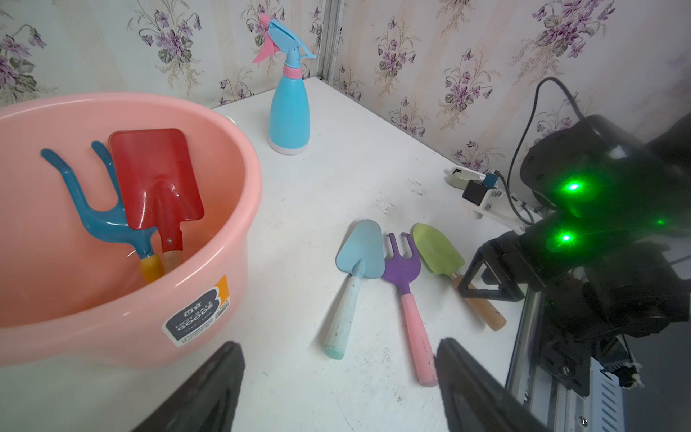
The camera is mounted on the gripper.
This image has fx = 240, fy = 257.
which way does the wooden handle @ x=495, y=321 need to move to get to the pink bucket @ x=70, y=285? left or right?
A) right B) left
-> B
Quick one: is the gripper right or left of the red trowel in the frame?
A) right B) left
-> A
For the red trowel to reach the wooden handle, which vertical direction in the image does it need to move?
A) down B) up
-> A
